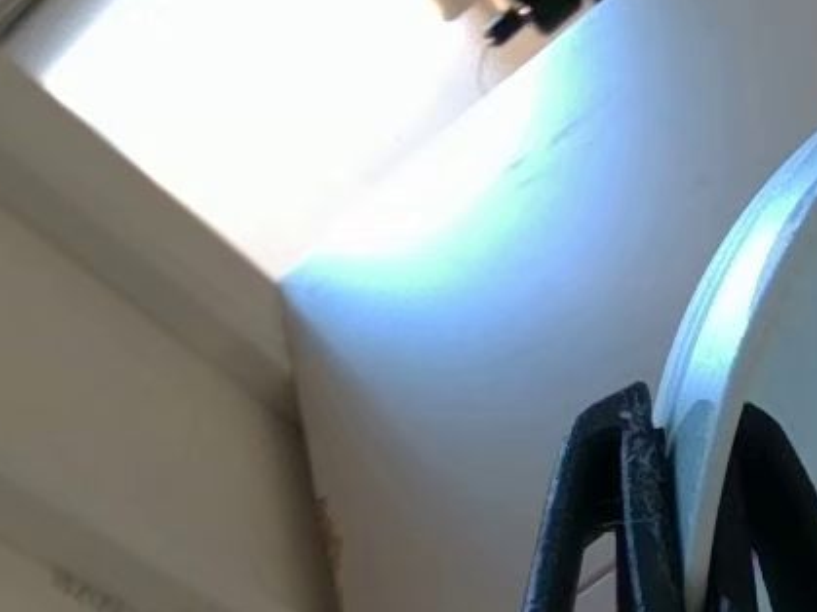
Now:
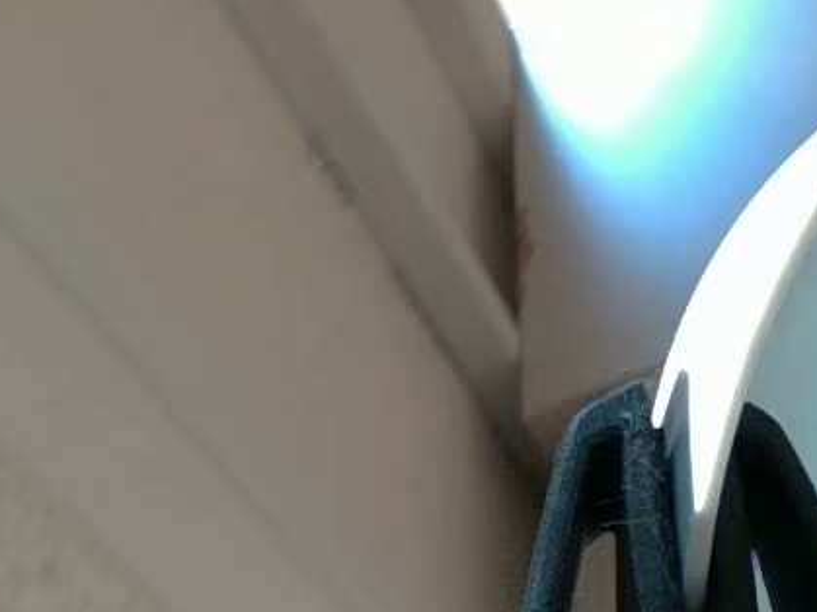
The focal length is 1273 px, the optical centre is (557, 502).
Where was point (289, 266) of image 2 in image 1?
out of view
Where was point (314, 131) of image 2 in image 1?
[52, 563]
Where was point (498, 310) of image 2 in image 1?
out of view
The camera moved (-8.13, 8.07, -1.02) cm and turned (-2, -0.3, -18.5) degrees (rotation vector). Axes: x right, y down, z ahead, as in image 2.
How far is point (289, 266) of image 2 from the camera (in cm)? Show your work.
In image 1: out of view, so can't triangulate
Depth ≈ 40.0 cm
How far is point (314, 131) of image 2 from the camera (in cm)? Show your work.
In image 1: (52, 563)
Lens distortion: small
Without the rotation = (52, 563) rotated by (2, 0.3, 18.5) degrees = (73, 357)
Parallax in x = 73 - 314 = -241 px
Pixels from centre = 73 - 557 = -484 px
Depth = (focal length × move right - pixels from centre × move ahead) / parallax = (1273 × (-8.13) - (-484) × (-1.02)) / (-241) = (-10349.49 - 493.68) / (-241) = -10843.17 / (-241) = 45.0 cm
